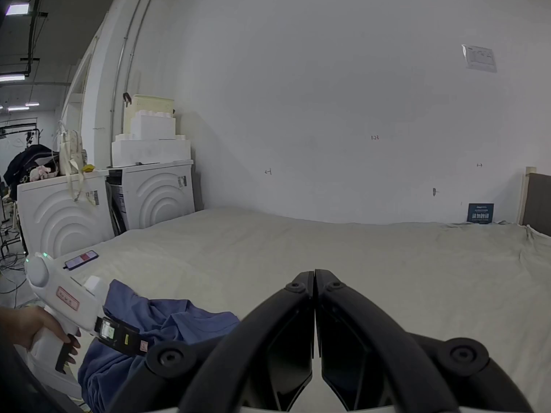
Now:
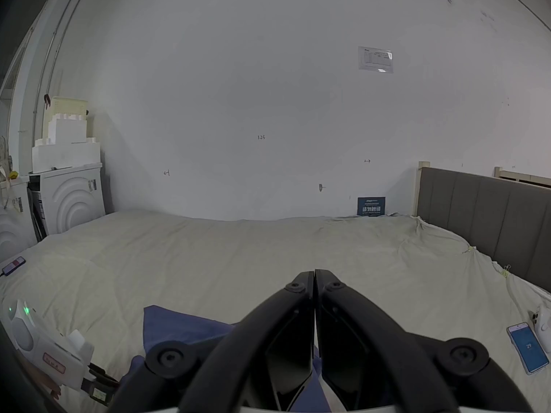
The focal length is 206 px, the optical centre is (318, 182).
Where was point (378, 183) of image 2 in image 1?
[488, 188]
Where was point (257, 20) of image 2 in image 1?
[355, 16]
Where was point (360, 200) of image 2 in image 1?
[470, 206]
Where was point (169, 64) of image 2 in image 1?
[265, 62]
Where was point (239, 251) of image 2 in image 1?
[364, 258]
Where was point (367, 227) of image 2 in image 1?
[482, 235]
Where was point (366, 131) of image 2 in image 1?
[478, 133]
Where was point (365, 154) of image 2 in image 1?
[477, 158]
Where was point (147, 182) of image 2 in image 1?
[244, 180]
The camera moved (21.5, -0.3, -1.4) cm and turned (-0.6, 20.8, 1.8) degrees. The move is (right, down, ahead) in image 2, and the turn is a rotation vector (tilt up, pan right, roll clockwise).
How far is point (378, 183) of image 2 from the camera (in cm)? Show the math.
In image 1: (488, 188)
Lens distortion: too large to triangulate
Estimated depth ≈ 120.9 cm
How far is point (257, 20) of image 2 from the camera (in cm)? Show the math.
In image 1: (355, 16)
Lens distortion: too large to triangulate
Estimated depth ≈ 99.6 cm
